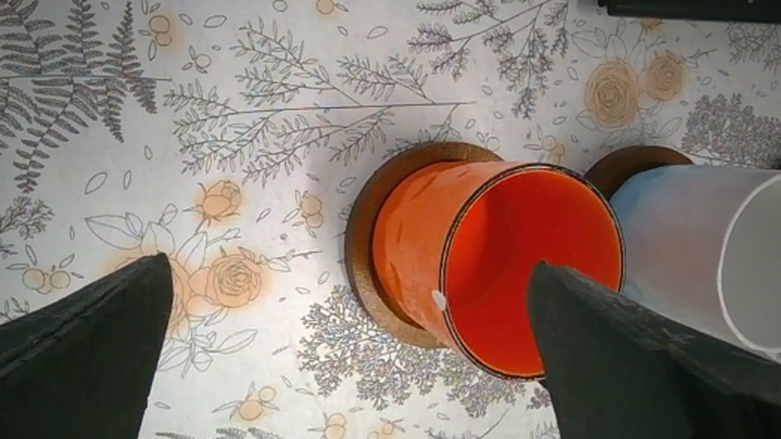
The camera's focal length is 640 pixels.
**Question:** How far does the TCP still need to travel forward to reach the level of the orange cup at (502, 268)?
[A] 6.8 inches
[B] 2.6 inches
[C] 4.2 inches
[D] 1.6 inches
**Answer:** C

